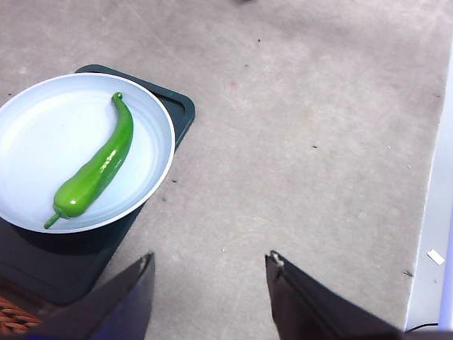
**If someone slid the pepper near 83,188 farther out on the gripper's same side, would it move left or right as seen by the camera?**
Left

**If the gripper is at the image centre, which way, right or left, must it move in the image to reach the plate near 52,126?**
Left

